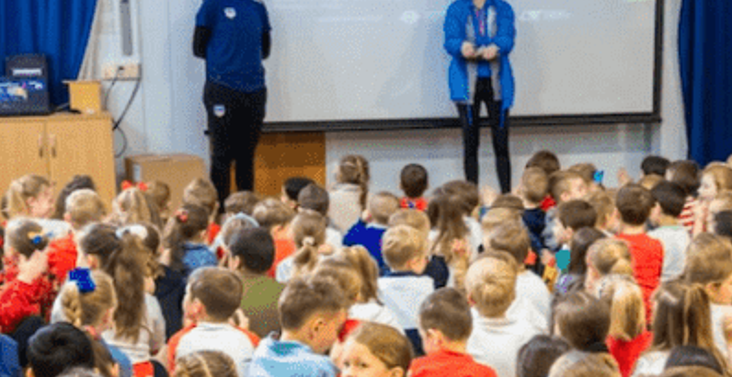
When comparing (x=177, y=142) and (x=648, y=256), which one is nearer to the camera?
(x=648, y=256)

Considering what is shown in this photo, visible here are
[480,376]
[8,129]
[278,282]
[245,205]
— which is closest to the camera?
[480,376]

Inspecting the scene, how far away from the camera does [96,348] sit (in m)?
3.19

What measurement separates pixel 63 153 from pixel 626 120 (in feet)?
12.3

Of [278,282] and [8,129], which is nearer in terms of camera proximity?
[278,282]

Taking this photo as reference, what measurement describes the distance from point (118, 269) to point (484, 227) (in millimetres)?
1495

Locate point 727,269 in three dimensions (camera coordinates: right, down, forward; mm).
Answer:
(1072, 239, 3791)

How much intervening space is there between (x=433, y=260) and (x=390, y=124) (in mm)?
3699

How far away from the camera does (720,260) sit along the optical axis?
3765 mm

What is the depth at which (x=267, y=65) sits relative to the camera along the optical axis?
325 inches

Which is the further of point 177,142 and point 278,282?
point 177,142

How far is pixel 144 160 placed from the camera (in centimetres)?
787

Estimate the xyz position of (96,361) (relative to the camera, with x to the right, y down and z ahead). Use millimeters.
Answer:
(-650, 419, 3162)

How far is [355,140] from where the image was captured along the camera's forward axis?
856 centimetres

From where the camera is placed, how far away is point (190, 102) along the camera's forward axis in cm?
829

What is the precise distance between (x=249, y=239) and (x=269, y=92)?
13.7 ft

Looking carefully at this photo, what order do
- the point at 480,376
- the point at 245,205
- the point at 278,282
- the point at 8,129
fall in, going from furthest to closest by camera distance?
the point at 8,129, the point at 245,205, the point at 278,282, the point at 480,376

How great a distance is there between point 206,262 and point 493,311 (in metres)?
1.33

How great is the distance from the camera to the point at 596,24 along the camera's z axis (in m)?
8.71

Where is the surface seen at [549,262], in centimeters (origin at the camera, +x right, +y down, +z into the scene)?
(75, 30, 531)

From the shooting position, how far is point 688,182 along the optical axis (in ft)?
20.3

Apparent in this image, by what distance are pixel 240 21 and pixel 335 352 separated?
15.3ft

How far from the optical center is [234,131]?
784 cm
